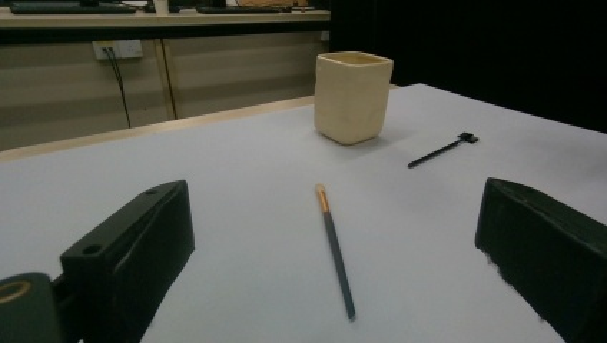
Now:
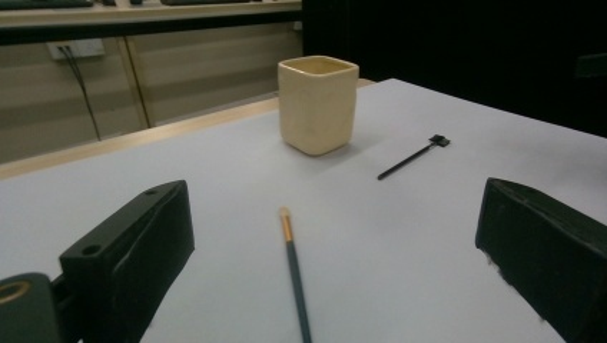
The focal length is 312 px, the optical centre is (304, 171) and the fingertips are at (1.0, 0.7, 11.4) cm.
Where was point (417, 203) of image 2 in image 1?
[447, 189]
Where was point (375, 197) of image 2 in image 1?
[406, 183]
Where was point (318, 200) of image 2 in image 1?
[351, 182]
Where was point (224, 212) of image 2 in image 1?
[261, 186]
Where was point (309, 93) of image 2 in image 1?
[346, 83]
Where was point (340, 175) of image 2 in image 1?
[371, 162]
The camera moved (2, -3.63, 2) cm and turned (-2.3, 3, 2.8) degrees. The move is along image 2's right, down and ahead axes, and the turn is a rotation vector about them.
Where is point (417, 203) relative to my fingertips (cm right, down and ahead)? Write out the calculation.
In image 1: (447, 189)
Lens distortion: small
Without the rotation = (447, 189) rotated by (2.3, -3, -2.8) degrees = (428, 170)
Shift in y = 170 - 203 = -33 px
Pixels from centre = 170 - 171 = -1 px
Depth = (focal length * move down - pixels from centre * move ahead) / shift = (312 * (-3.63) - (-1) * 2) / (-33) = (-1132.56 - (-2)) / (-33) = -1130.56 / (-33) = 34.3 cm
Right of the camera = (x - centre x) * depth / focal length = (417 - 304) * 34.3 / 312 = 12.4 cm
Down from the camera = (y - centre y) * depth / focal length = (203 - 171) * 34.3 / 312 = 3.5 cm
From the fingertips = (right, down, depth) - fingertips = (12.4, 3.5, 34.3) - (1.0, 0.7, 11.4) = (11.4, 2.8, 22.9) cm
Between the fingers? no
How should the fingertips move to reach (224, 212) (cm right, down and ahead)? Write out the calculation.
In image 1: (261, 186)
Lens distortion: small
Without the rotation = (261, 186) rotated by (2.3, -3, -2.8) degrees = (245, 176)
Shift in y = 176 - 212 = -36 px
Pixels from centre = 176 - 171 = 5 px
Depth = (focal length * move down - pixels from centre * move ahead) / shift = (312 * (-3.63) - 5 * 2) / (-36) = (-1132.56 - 10) / (-36) = -1142.56 / (-36) = 31.7 cm
Right of the camera = (x - centre x) * depth / focal length = (224 - 304) * 31.7 / 312 = -8.1 cm
Down from the camera = (y - centre y) * depth / focal length = (212 - 171) * 31.7 / 312 = 4.2 cm
From the fingertips = (right, down, depth) - fingertips = (-8.1, 4.2, 31.7) - (1.0, 0.7, 11.4) = (-9.1, 3.5, 20.3) cm
Between the fingers? no
